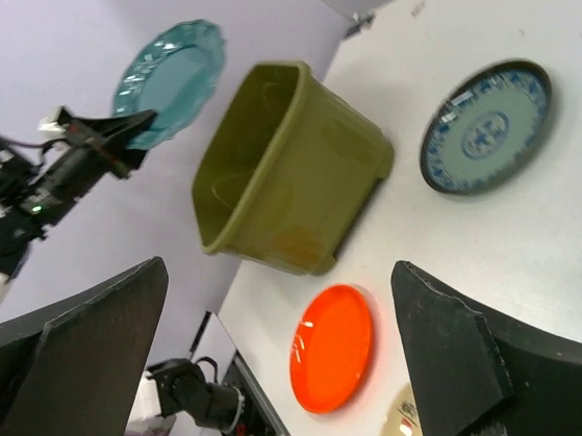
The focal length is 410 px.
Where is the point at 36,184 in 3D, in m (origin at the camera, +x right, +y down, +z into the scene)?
(-0.326, -0.043, 0.522)

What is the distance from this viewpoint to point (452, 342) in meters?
0.091

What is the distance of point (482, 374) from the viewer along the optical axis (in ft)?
0.249

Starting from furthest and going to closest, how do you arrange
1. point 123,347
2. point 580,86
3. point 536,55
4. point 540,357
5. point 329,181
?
1. point 329,181
2. point 536,55
3. point 580,86
4. point 123,347
5. point 540,357

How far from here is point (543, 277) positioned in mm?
309

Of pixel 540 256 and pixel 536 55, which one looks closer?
pixel 540 256

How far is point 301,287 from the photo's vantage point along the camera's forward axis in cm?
62.3

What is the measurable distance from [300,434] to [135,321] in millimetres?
434

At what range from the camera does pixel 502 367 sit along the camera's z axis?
6.9 cm

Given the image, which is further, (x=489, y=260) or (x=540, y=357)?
(x=489, y=260)

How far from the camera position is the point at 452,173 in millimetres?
434

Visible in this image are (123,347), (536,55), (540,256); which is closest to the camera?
(123,347)

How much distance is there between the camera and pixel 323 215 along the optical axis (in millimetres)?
520

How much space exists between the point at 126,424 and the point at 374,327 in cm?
36.9

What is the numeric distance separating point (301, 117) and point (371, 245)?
181 millimetres

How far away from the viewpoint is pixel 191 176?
33.87 inches

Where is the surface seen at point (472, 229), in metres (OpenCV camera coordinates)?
(0.174, 0.011, 0.388)

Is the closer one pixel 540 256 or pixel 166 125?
pixel 540 256

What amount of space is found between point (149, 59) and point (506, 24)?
0.459 m

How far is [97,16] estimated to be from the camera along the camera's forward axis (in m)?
0.755

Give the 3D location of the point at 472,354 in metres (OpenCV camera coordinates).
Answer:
(0.036, 0.027, 0.081)

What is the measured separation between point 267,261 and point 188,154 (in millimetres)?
413

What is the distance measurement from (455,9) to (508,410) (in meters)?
0.623
